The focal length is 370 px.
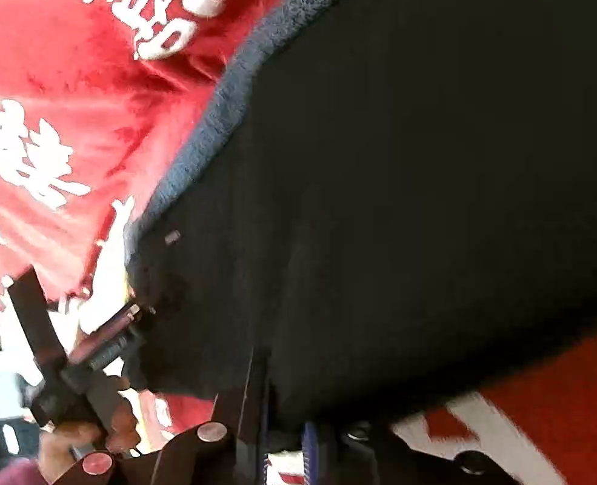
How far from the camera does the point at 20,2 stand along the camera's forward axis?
0.769 ft

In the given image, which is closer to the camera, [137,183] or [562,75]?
[562,75]

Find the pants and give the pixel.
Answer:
(503, 143)

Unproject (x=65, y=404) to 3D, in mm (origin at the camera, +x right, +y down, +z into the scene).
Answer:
(-181, 124, 228)

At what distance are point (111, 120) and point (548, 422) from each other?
17.57 inches

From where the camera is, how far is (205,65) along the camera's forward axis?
330 mm

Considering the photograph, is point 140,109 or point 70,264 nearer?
point 140,109

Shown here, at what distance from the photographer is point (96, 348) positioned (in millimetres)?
244

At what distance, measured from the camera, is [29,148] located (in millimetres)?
386

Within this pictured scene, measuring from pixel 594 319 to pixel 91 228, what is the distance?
2.249ft

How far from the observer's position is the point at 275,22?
0.583ft

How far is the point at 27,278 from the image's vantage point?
9.39 inches

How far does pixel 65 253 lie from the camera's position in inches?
25.64

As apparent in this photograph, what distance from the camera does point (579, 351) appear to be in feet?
0.291

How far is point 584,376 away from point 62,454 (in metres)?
0.348

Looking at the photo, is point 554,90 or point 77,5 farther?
point 77,5

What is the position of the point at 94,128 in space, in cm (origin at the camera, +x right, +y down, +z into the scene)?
(-23.5, -13.7, 37.2)

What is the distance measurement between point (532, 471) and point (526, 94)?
126 mm
